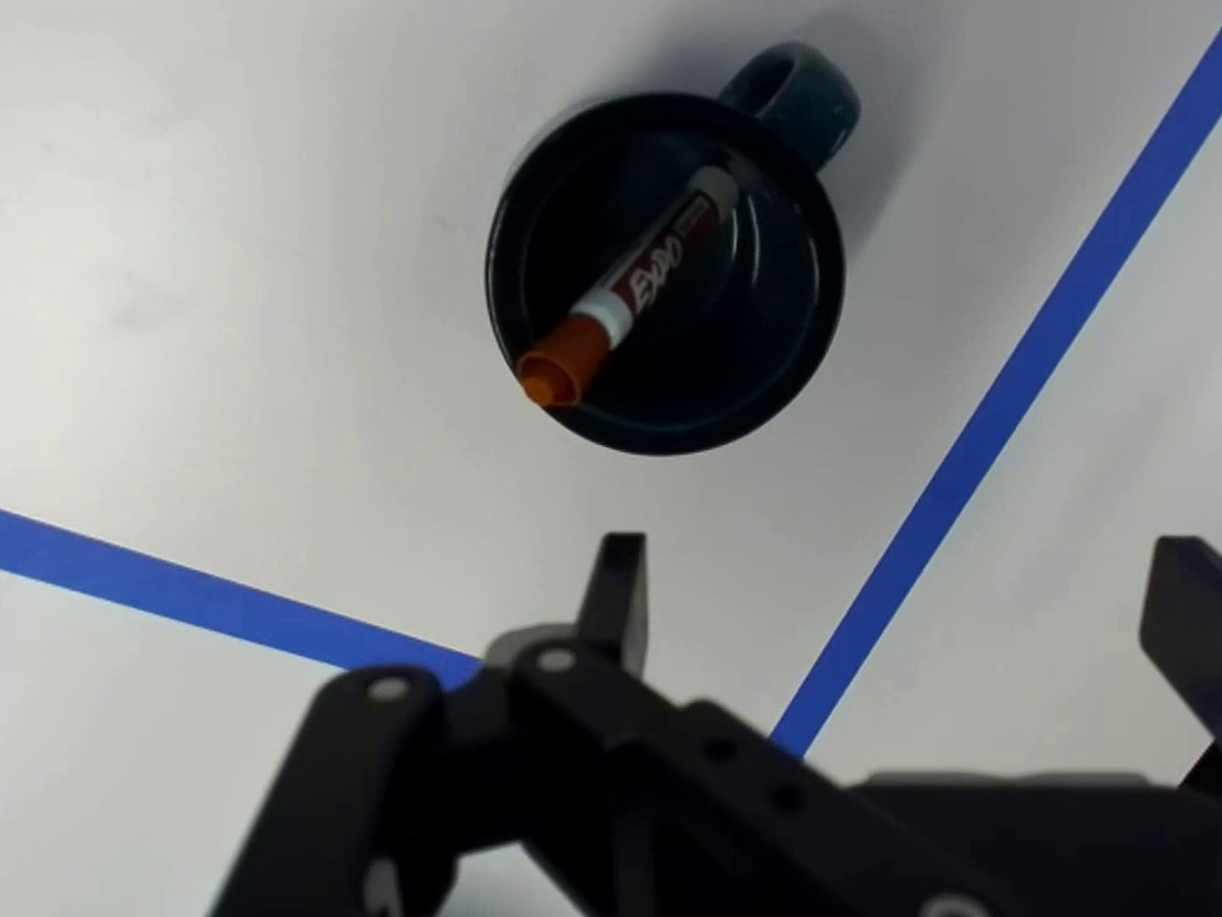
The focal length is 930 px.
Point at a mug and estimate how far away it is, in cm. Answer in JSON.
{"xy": [710, 324], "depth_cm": 34.1}
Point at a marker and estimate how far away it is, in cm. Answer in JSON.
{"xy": [640, 279], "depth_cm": 27.6}
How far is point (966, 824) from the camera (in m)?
0.090
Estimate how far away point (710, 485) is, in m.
0.391
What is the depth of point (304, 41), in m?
0.295
